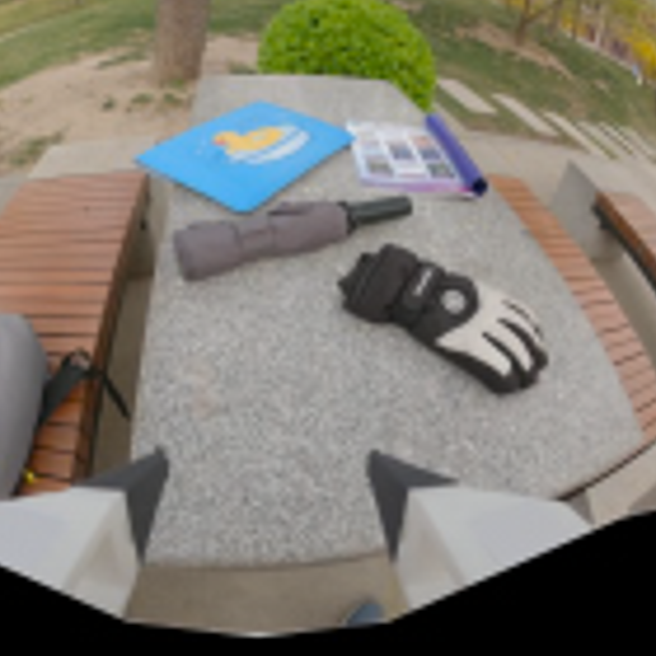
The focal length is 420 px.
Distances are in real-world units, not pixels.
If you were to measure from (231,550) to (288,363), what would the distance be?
193 mm

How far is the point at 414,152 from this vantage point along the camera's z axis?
2.429 ft

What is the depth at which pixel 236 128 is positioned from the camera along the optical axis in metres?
0.672

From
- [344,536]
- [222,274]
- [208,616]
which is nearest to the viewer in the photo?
[344,536]

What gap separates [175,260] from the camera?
48.2 cm

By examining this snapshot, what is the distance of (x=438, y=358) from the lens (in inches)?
17.23

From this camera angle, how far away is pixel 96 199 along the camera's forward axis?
1.101 metres

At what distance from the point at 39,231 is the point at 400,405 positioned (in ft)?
3.728

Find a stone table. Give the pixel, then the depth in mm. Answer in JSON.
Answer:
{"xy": [260, 400], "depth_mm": 379}

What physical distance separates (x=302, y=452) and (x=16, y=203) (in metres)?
1.330

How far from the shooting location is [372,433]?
14.66 inches

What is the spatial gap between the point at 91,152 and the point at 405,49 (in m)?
1.565

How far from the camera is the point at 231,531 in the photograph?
11.63 inches

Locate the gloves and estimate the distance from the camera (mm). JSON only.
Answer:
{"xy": [442, 311], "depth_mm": 434}

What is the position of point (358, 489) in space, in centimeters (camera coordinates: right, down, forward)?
(3.0, 14.0, 33.6)

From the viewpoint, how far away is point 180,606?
82.2 cm

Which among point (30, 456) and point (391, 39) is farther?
point (391, 39)

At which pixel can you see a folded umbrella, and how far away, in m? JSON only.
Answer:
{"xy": [283, 236], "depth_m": 0.479}

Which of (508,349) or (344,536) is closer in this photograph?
(344,536)

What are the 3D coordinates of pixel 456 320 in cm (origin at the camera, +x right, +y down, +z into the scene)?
(13.9, -0.4, 42.6)
